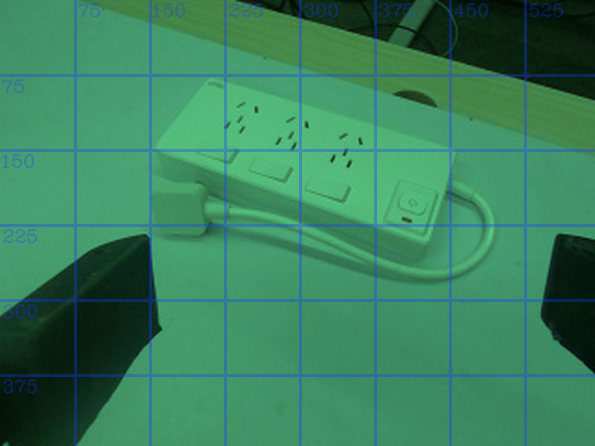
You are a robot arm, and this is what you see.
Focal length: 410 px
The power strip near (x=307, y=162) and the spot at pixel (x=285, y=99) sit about 0.067 metres from each other.
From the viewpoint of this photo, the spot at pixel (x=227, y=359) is 0.250 metres away.
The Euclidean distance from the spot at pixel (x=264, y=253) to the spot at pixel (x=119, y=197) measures 0.125 metres.
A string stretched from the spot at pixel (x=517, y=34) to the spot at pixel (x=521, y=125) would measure 1.231 metres.
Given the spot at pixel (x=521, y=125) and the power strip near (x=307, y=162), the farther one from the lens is the spot at pixel (x=521, y=125).
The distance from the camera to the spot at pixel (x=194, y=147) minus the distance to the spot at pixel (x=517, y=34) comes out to -1.021 metres.
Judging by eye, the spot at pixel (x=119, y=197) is 0.316 metres from the camera.
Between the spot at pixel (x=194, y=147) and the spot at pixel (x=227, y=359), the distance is 0.155 metres.
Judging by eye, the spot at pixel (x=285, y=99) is 0.327 metres from the camera.
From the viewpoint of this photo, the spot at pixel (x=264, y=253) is 0.285 metres away.
